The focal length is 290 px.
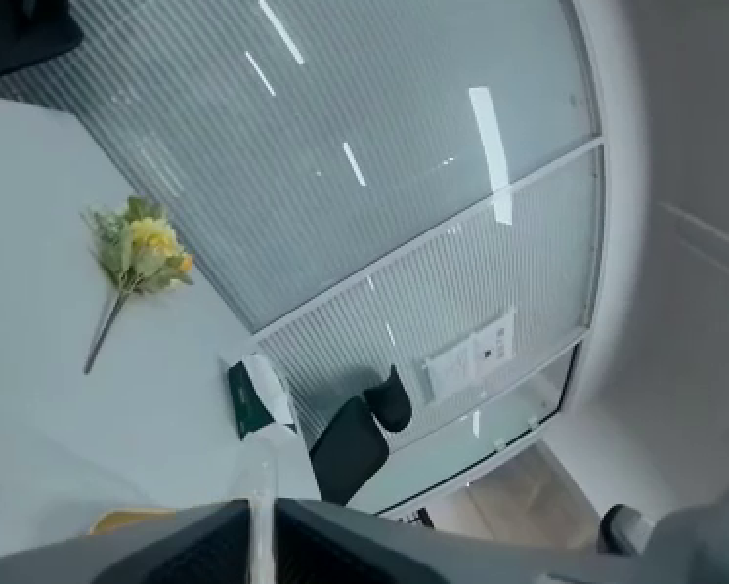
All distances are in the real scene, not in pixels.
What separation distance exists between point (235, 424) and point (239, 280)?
1.600ft

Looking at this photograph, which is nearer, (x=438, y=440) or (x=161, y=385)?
(x=161, y=385)

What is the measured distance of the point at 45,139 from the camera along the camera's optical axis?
0.289 meters

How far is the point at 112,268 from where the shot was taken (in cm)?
29.7

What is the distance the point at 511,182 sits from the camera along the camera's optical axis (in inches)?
41.62

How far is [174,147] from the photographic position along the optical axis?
1.951 feet

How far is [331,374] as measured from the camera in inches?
42.46

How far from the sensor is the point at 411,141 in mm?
850

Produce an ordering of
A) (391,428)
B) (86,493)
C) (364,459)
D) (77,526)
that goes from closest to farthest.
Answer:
(77,526)
(86,493)
(364,459)
(391,428)

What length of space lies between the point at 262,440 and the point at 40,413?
339mm

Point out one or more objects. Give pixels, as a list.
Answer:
- container (128, 518)

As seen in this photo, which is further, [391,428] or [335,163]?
[391,428]

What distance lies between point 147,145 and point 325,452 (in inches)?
39.34

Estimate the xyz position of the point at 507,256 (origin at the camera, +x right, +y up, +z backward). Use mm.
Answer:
(558, 147, -1199)

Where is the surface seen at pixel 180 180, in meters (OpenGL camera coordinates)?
(-0.425, 0.297, -0.629)

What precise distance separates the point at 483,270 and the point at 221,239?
0.936 meters

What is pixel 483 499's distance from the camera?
487.6cm

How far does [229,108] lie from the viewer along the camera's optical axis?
2.036 ft
